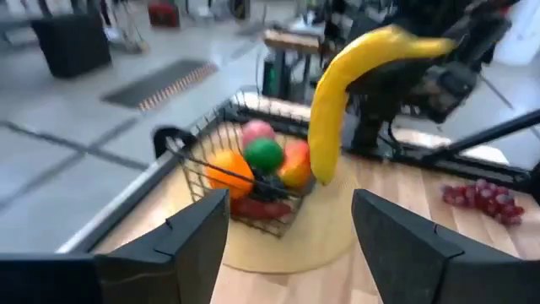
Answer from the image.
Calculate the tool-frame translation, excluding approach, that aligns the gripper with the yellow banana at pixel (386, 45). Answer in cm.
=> right by 9.9 cm / up by 6.5 cm
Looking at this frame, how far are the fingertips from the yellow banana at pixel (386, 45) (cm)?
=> approximately 21.8 cm
